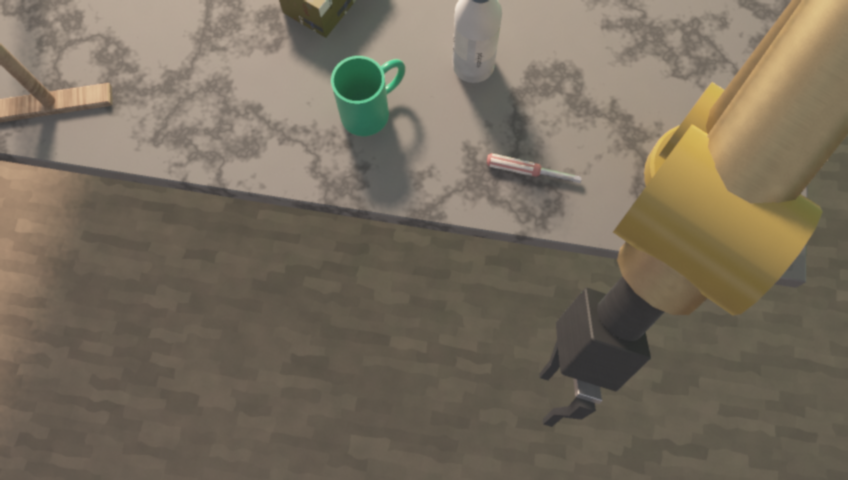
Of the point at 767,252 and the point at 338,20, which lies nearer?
the point at 767,252

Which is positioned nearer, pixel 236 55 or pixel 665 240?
pixel 665 240

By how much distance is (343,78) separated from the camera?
3.069 feet

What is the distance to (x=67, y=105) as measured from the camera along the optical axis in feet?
3.217

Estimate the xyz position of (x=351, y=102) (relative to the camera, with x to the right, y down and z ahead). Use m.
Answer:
(-0.087, -0.165, 0.889)

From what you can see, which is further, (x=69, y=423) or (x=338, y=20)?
(x=69, y=423)

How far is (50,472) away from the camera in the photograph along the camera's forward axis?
5.362 feet

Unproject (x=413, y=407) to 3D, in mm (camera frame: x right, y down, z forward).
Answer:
(-24, 376, 1668)

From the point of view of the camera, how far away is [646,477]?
1616mm

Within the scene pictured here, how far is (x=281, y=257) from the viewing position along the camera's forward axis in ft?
5.837

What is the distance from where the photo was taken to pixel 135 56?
3.333 ft

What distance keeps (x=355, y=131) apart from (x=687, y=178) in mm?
530

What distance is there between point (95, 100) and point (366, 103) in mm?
377

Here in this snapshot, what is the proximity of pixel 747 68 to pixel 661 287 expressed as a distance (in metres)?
0.278

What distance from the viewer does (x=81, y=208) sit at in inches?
71.80

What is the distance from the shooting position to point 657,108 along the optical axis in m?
0.982

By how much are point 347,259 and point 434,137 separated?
0.846m
